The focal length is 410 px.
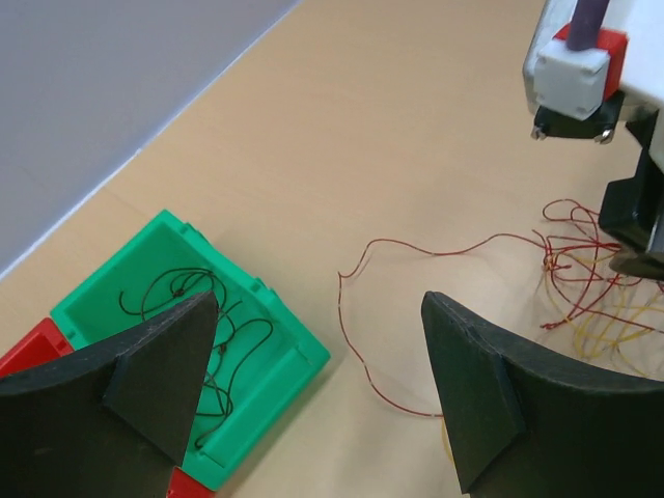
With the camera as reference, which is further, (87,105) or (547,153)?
(87,105)

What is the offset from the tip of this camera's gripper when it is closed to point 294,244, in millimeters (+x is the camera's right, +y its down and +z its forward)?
(-34, -26, 243)

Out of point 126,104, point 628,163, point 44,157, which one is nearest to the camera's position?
point 628,163

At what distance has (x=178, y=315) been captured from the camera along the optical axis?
0.117 meters

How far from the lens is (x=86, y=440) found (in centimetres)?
7.3

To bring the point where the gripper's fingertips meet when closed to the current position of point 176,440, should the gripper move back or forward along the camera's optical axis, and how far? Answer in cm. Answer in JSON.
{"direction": "back", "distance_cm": 3.6}

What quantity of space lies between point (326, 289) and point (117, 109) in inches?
13.73

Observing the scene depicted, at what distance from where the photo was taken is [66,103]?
0.438m

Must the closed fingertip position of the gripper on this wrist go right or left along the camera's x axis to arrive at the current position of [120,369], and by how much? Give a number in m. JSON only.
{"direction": "left", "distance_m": 0.039}

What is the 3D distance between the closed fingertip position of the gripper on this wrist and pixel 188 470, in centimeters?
18.4

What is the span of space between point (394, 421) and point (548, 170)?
0.264 metres

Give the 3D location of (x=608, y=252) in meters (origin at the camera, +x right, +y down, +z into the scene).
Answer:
(0.219, -0.002, 0.322)

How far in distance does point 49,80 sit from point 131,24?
0.361 ft

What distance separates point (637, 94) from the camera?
0.114 meters

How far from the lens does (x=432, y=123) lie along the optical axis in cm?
43.4

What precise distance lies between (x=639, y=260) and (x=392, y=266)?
0.186 meters

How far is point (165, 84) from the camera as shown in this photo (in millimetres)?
516

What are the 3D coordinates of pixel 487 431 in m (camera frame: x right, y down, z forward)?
(0.035, 0.040, 0.092)

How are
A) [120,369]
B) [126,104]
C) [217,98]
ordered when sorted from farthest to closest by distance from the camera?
[217,98] > [126,104] > [120,369]

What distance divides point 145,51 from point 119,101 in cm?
6.7

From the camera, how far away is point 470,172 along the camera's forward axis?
391 millimetres

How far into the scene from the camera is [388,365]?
315 millimetres

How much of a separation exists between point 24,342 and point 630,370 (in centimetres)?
43.8

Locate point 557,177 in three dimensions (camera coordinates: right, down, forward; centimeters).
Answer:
(20.3, -7.0, 36.7)

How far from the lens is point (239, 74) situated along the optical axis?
1.835 feet

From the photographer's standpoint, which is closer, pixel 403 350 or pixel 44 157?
pixel 403 350
